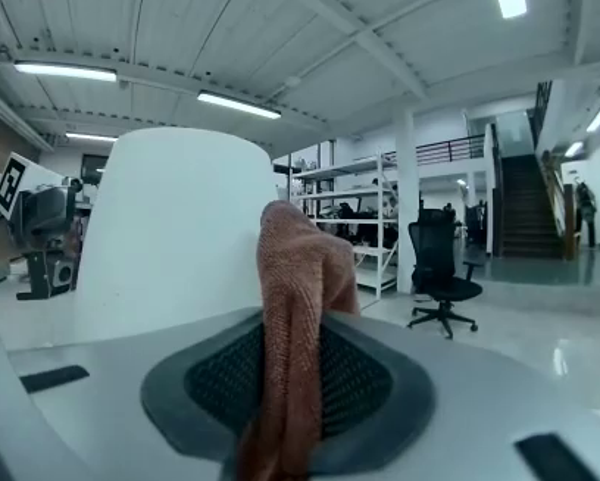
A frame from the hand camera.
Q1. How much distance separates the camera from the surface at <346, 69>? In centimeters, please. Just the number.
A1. 226.6

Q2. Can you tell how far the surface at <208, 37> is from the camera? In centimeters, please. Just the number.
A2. 162.0

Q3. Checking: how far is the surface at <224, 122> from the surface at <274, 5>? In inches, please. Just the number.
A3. 116.1

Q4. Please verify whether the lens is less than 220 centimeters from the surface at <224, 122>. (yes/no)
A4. No.

